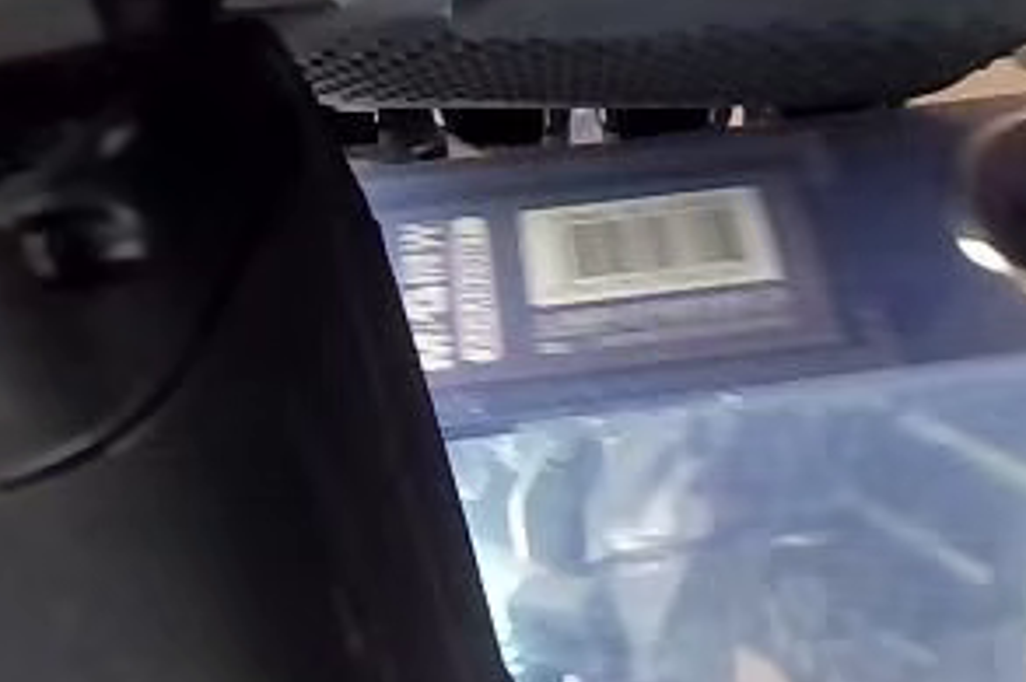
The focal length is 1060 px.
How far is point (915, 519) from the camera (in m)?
0.136
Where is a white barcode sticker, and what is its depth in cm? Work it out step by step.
Location: (688, 239)
Opposite edges: (522, 262), (773, 231)
Size in pixels = √((773 - 522)² + (262 - 231)²) = 253 px
Actual size ≈ 2.6 cm
Depth = focal length × actual size / size in pixels = 1060 × 2.6 / 253 = 10.9 cm
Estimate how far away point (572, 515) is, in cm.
12.6
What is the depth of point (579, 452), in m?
0.117
